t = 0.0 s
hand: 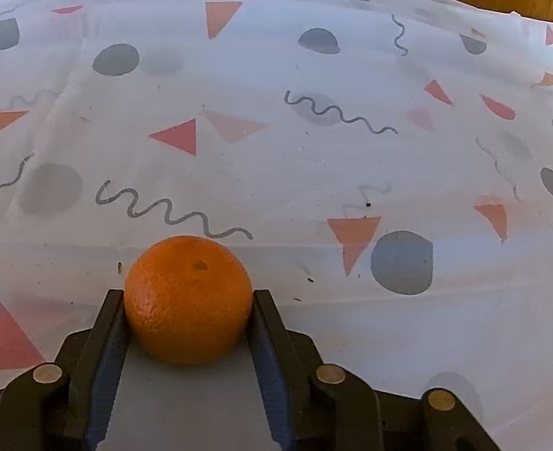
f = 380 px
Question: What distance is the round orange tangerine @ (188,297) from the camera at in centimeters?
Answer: roughly 9.9 cm

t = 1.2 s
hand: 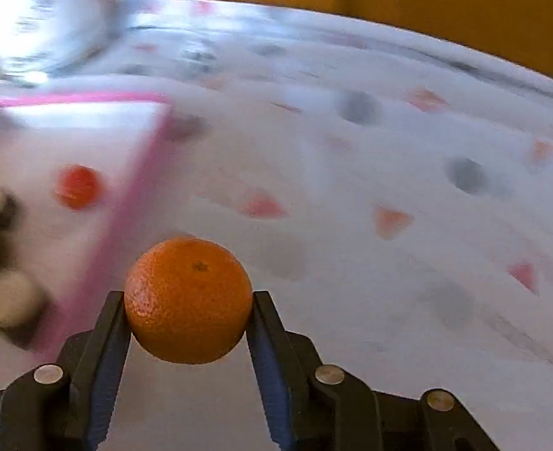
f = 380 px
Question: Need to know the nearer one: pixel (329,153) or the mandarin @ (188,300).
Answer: the mandarin @ (188,300)

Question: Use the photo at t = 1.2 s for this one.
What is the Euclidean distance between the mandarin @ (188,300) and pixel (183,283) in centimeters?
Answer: roughly 0.5 cm

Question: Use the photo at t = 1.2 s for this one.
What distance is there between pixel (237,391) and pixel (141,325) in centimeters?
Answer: roughly 8.3 cm

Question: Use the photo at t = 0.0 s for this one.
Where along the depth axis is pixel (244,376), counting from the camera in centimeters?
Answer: roughly 11.2 cm

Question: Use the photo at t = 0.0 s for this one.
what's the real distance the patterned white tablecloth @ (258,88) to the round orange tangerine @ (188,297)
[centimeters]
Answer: roughly 14.9 cm

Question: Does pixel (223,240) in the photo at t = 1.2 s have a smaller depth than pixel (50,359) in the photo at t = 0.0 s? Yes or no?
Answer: no

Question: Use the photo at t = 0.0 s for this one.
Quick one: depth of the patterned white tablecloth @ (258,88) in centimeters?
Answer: roughly 21.1 cm

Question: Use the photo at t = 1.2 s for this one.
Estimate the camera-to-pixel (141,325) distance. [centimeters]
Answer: roughly 9.9 cm

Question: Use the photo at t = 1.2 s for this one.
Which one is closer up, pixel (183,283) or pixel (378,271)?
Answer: pixel (183,283)

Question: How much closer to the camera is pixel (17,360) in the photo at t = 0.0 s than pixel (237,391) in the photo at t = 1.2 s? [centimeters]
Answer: 6.6 cm

